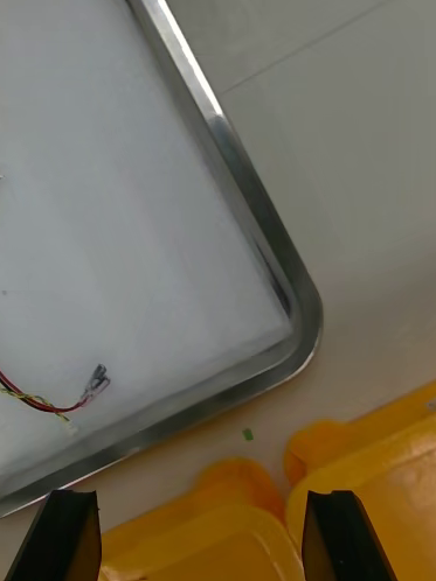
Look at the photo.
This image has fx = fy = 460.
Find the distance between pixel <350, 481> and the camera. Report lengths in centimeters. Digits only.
22.4

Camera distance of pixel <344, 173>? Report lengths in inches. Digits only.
10.7

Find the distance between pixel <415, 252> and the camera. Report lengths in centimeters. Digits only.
27.6

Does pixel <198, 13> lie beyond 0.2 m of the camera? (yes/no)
Yes.

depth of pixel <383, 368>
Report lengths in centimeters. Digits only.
28.5

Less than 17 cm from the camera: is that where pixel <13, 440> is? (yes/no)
No.

